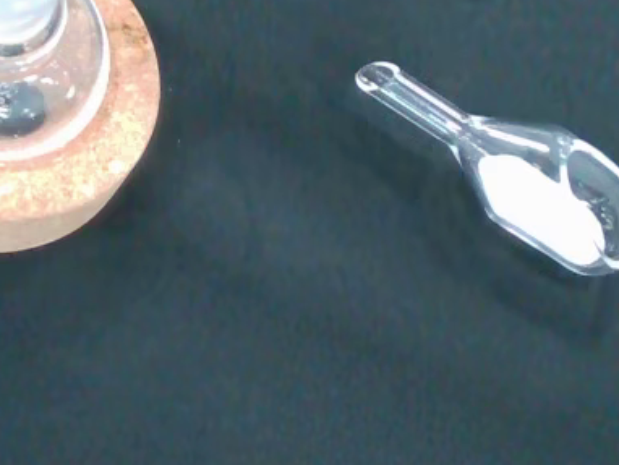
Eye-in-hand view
Q: How far back from the lens is pixel (368, 449)?
A: 27.8 cm.
Q: I want to know how far pixel (64, 49) is from the camera.
A: 22.7 cm.
Q: Which is further off, pixel (519, 386) or pixel (109, 426)?
A: Pixel (519, 386).
Q: Please tell me the depth of the scoop at pixel (535, 196) as seen from the camera.
A: 31.8 cm.
Q: how far away is pixel (302, 183) from the camera in this shot
A: 29.6 cm.
Q: Find how much deeper pixel (597, 65) is than pixel (410, 396) in this image.
A: 7.4 cm.
Q: From pixel (302, 183), how far is the scoop at pixel (535, 196)?
A: 7.7 cm.
